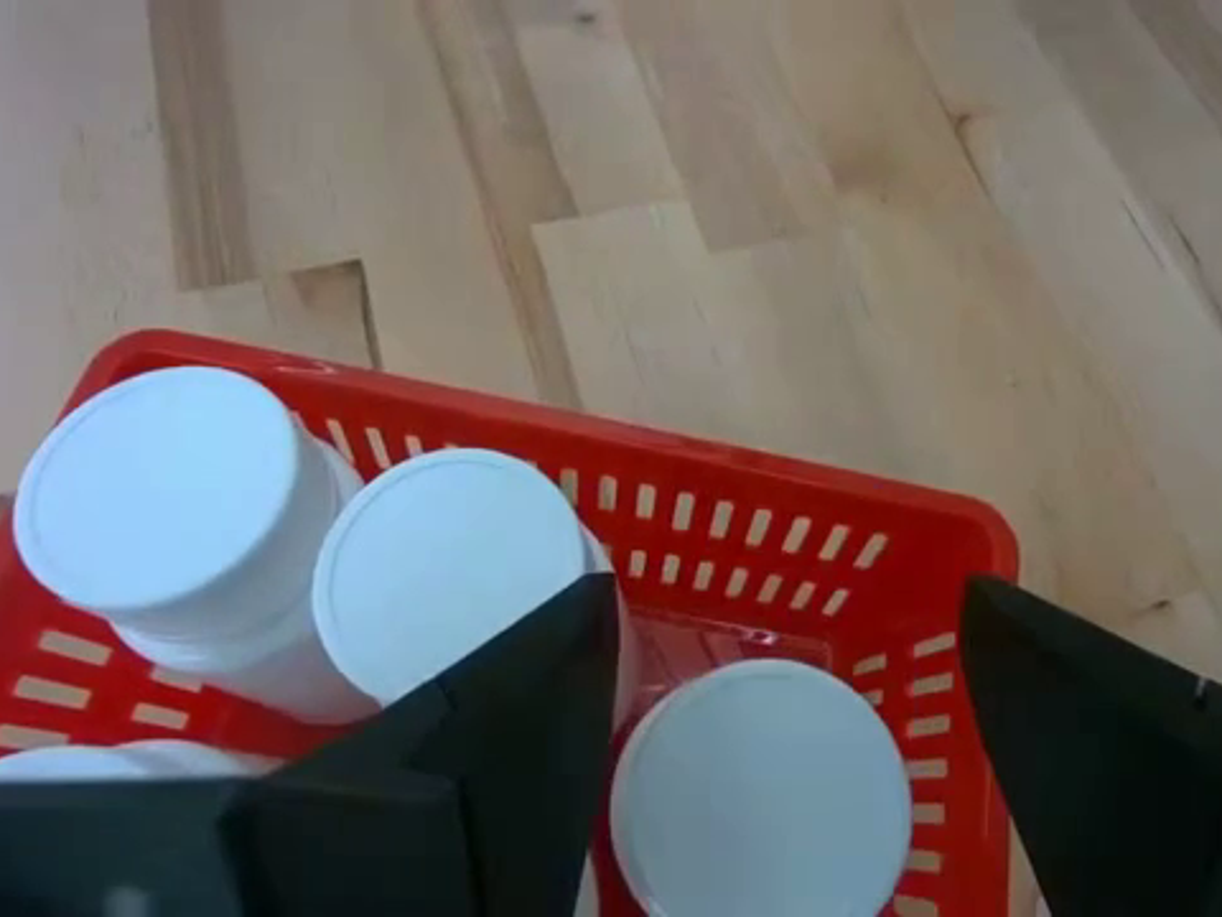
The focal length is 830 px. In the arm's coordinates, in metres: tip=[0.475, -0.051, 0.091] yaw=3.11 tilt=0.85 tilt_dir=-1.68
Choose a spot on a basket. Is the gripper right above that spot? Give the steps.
Basket: pixel (917, 551)
Spot straight below the gripper: (736, 724)
Gap right in the picture ~ 0.027 m
Gap up in the picture ~ 0.021 m
Picture right, in the arm's axes = (cos(yaw), sin(yaw)) = (cos(3.11), sin(3.11)) = (-1.000, 0.032)
Picture up, in the arm's axes = (-sin(yaw), cos(yaw)) = (-0.032, -1.000)
Move = gap right * picture right + gap up * picture up = 0.027 * (-1.000, 0.032) + 0.021 * (-0.032, -1.000) = (-0.028, -0.020) m
Goal = tip + move = (0.475, -0.051) + (-0.028, -0.020) = (0.447, -0.071) m
Distance to move = sqrt((-0.028)**2 + (-0.020)**2) = 0.034 m
Lined up (within 0.02 m)? 0.034 >= 0.02, so no
